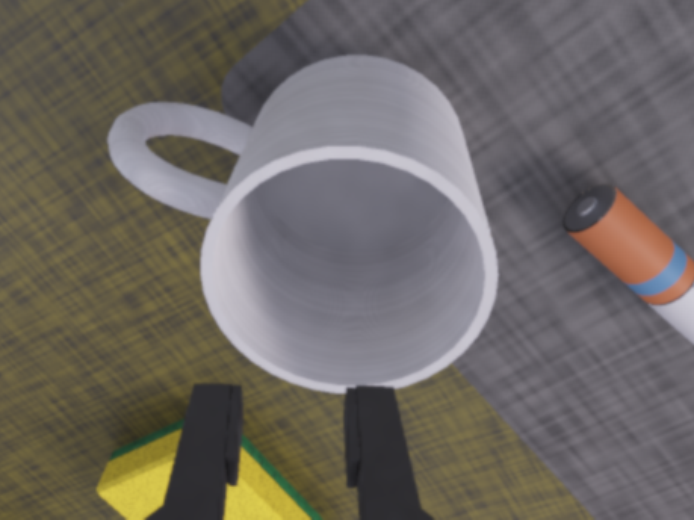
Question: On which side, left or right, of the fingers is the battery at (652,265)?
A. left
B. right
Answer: B. right

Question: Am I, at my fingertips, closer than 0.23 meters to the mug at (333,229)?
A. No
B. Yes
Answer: B. Yes

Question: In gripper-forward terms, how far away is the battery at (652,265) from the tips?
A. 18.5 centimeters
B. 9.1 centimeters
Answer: B. 9.1 centimeters

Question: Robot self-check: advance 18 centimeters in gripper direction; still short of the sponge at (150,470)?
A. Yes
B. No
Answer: B. No

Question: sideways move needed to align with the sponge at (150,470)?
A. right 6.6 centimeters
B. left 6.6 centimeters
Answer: B. left 6.6 centimeters

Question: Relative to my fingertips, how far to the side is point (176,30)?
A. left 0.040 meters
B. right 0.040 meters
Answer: A. left 0.040 meters

